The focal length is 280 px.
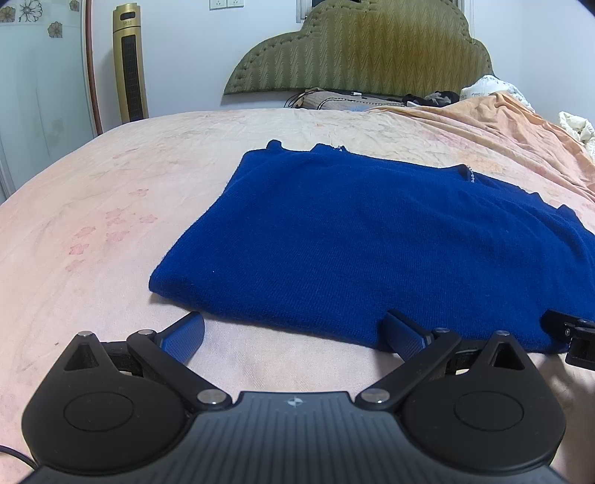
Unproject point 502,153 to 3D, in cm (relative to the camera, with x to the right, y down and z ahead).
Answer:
(43.1, -19.3, 43.2)

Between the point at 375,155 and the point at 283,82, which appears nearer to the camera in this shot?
the point at 375,155

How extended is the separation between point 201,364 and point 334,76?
1.503m

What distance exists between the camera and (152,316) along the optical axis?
5.62 inches

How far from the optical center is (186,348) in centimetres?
11.4

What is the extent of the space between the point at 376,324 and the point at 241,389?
0.076 meters

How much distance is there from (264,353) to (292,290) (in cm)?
3.8

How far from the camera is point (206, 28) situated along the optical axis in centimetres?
100.4

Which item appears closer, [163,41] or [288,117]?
[288,117]

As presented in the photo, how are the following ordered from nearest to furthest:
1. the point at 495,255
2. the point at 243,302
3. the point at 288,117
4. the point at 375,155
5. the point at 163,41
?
the point at 243,302 → the point at 495,255 → the point at 375,155 → the point at 288,117 → the point at 163,41

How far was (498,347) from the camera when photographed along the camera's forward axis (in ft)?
0.240

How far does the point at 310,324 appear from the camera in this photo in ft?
0.452

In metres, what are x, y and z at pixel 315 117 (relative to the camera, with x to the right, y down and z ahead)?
(0.044, -0.279, 0.553)

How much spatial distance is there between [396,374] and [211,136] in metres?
0.460

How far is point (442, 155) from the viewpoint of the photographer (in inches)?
15.17

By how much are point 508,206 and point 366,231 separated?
180 mm

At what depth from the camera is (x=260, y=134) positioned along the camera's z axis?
43.6 cm

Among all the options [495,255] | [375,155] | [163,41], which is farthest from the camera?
[163,41]

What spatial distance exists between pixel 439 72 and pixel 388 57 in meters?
0.388

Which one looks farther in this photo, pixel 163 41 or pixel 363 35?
pixel 363 35

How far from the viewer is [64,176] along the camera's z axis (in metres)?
0.332

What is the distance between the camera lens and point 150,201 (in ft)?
0.821

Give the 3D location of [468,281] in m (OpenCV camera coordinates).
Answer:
(0.113, 0.022, 0.155)
